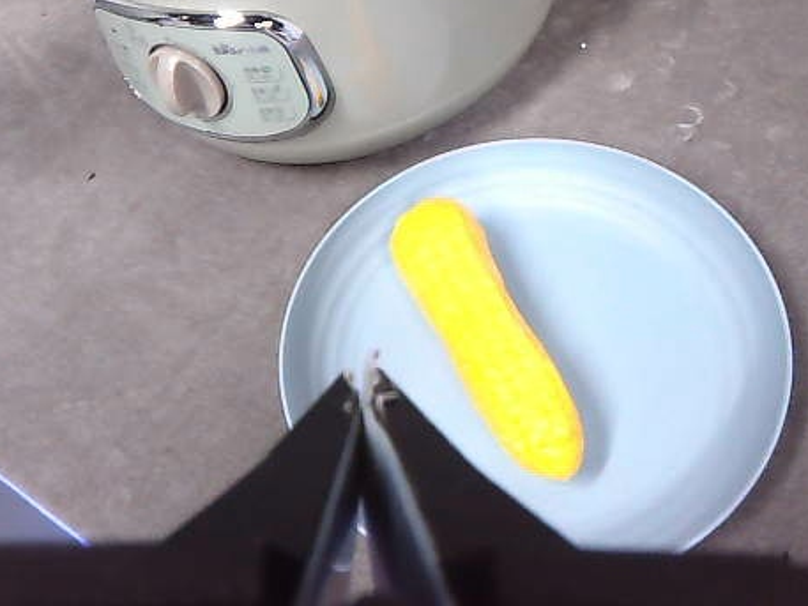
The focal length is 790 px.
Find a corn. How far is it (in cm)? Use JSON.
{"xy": [487, 333], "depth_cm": 32.2}
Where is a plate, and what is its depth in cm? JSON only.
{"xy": [667, 329], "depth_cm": 33.1}
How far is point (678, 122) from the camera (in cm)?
39.2
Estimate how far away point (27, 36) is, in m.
0.56
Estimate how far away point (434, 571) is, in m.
0.08
